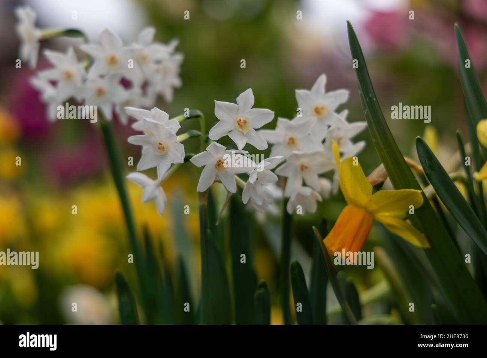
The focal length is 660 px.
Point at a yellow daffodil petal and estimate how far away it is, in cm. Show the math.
Pixel: (352, 180)
Edge pixels: (333, 142), (365, 206)
Span in pixels = √((365 − 333)² + (206 − 142)²) = 72 px
Physical span ≈ 3.4 cm
Depth = focal length × physical span / span in pixels = 660 × 3.4 / 72 = 31.2 cm
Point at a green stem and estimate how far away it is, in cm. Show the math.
Pixel: (286, 264)
Edge pixels: (285, 324), (286, 199)
Span in pixels = √((286 − 285)² + (324 − 199)²) = 125 px
Physical span ≈ 6.8 cm
Depth = focal length × physical span / span in pixels = 660 × 6.8 / 125 = 35.9 cm
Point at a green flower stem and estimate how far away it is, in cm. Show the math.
Pixel: (120, 188)
Edge pixels: (104, 120), (139, 276)
Span in pixels = √((139 − 104)² + (276 − 120)²) = 160 px
Physical span ≈ 9.4 cm
Depth = focal length × physical span / span in pixels = 660 × 9.4 / 160 = 38.8 cm
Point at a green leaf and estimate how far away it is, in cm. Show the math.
Pixel: (239, 267)
Edge pixels: (235, 195), (246, 324)
Span in pixels = √((246 − 235)² + (324 − 195)²) = 129 px
Physical span ≈ 7.2 cm
Depth = focal length × physical span / span in pixels = 660 × 7.2 / 129 = 36.8 cm
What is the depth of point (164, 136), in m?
0.294
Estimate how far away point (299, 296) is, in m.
0.324
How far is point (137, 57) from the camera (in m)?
0.361
